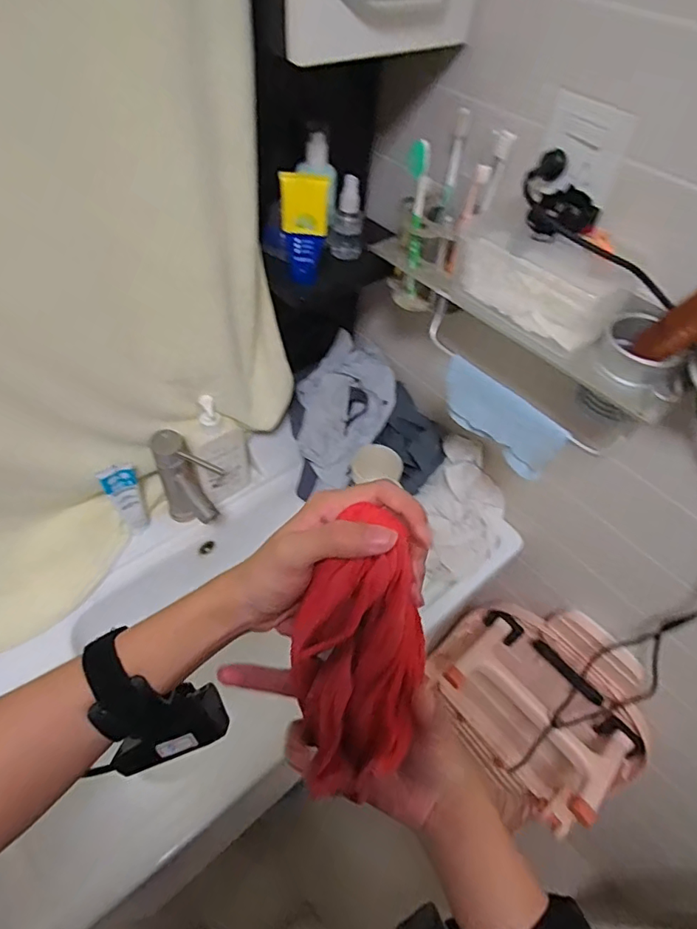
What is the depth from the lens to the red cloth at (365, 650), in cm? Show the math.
Edge pixels: (346, 507), (346, 792)
Actual span across the view ≈ 16.1 cm
Span in the image = 792 - 507 = 285 px
Focal length ≈ 510 px
Depth = focal length * actual span / span in the image = 510 * 16.1 / 285 = 28.8 cm
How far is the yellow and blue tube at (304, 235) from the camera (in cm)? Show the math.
Edge pixels: (304, 172), (304, 285)
Actual span across the view ≈ 13.2 cm
Span in the image = 285 - 172 = 113 px
Depth = focal length * actual span / span in the image = 510 * 13.2 / 113 = 59.6 cm
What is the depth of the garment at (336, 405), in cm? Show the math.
Edge pixels: (383, 359), (297, 494)
Actual span across the view ≈ 28.0 cm
Span in the image = sqrt((383 - 297)^2 + (494 - 359)^2) = 160 px
Depth = focal length * actual span / span in the image = 510 * 28.0 / 160 = 89.2 cm
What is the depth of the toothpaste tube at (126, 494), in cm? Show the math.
Edge pixels: (112, 466), (144, 528)
Actual span across the view ≈ 10.5 cm
Span in the image = sqrt((144 - 112)^2 + (528 - 466)^2) = 70 px
Depth = focal length * actual span / span in the image = 510 * 10.5 / 70 = 76.5 cm
